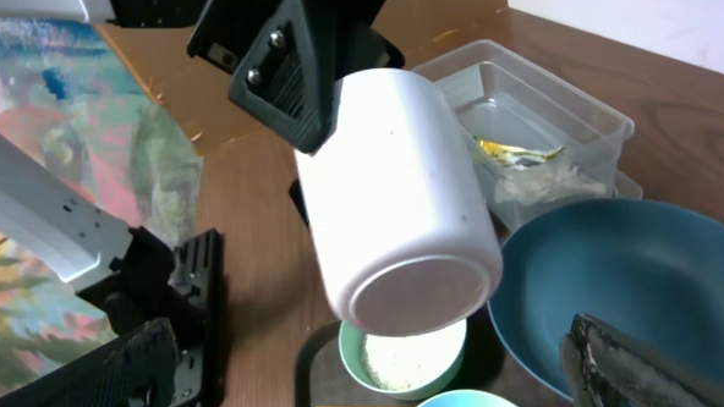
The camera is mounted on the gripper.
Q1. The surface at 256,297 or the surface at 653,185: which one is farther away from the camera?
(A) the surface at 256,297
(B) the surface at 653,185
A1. A

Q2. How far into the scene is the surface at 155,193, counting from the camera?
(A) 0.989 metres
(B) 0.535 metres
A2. A

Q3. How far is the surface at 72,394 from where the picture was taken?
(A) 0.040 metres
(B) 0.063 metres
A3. B

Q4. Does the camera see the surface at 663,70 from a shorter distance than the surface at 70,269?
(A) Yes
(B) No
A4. B

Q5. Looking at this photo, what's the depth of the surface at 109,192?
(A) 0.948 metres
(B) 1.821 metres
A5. A

